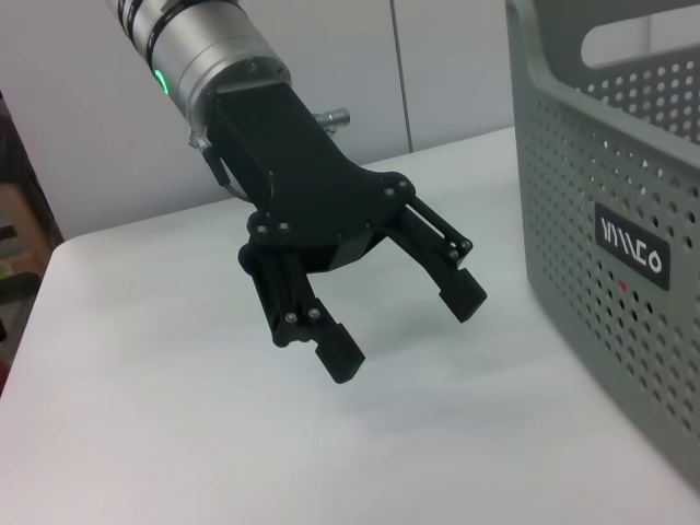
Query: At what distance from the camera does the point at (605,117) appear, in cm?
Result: around 26.5 cm
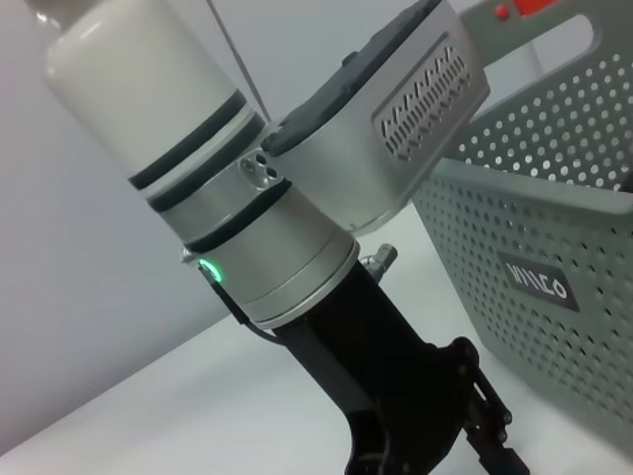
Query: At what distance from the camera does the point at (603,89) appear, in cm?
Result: around 53.9 cm
